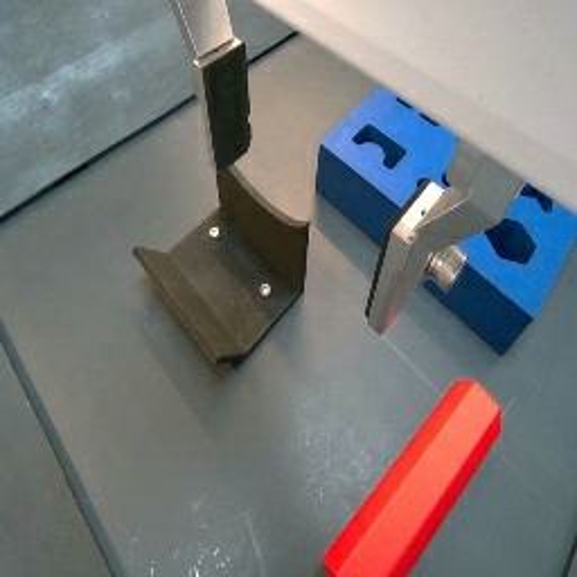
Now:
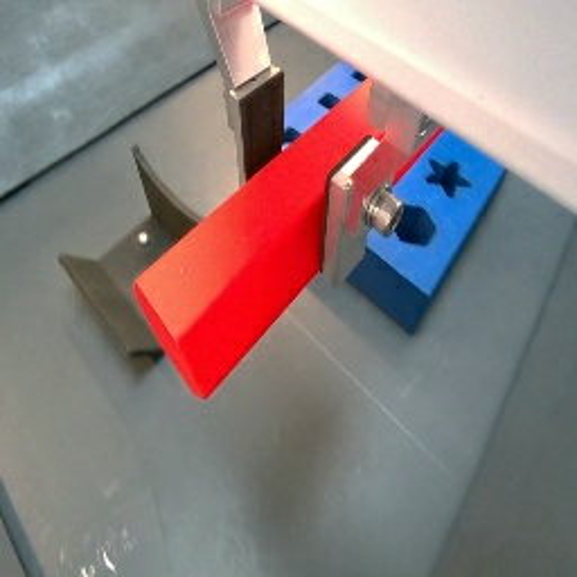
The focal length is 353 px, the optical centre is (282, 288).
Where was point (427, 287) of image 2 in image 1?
[532, 309]
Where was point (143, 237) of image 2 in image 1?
[214, 232]
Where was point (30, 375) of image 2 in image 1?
[103, 372]
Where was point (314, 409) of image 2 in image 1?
[406, 429]
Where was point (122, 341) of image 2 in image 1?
[210, 346]
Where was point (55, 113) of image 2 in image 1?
[115, 93]
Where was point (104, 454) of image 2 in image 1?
[188, 464]
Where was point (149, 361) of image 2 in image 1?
[229, 367]
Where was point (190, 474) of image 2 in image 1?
[281, 492]
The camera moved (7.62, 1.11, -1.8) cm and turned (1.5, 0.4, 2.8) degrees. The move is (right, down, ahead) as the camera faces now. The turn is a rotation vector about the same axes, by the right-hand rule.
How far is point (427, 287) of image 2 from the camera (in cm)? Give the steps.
In image 1: (532, 309)
Lens distortion: small
Corrected for the turn = (532, 309) rotated by (-1.5, -0.4, -2.8) degrees = (530, 306)
Parallax in x = 530 − 427 = 103 px
Pixels from centre = 530 − 282 = 248 px
Depth = (focal length × move right − pixels from centre × move ahead) / parallax = (353 × 7.62 − 248 × (-1.8)) / 103 = (2689.86 − (-446.4)) / 103 = 3136.26 / 103 = 30.4 cm
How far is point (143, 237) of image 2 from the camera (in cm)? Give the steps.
In image 1: (214, 232)
Lens distortion: small, but non-square pixels can throw off triangulation
Estimated depth ≈ 37.8 cm
